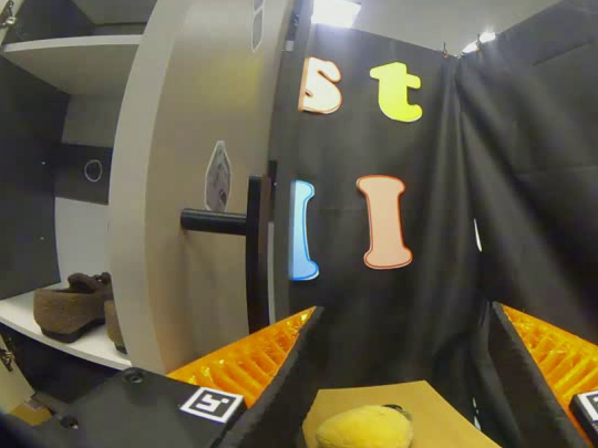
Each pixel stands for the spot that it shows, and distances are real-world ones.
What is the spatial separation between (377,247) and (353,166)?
291 millimetres

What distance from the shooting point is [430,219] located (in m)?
1.108

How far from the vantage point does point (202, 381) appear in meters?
0.102

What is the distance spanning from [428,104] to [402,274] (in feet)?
2.294

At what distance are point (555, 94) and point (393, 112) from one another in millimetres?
552

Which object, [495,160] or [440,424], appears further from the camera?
[495,160]

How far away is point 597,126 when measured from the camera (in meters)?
0.584

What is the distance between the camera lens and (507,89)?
0.892m

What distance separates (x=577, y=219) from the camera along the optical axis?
66.1 centimetres

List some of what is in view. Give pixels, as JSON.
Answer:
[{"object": "shoes", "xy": [72, 306]}]

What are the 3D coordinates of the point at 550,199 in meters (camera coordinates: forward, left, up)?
(0.748, -0.644, 0.050)

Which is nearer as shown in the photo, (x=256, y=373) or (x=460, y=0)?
(x=256, y=373)

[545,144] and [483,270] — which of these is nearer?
[545,144]

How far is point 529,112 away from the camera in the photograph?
805 mm

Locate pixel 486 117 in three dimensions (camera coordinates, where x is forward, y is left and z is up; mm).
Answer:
(996, -610, 392)

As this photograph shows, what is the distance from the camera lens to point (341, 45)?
1126 millimetres

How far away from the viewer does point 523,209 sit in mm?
864

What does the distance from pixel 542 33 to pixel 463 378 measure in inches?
55.53
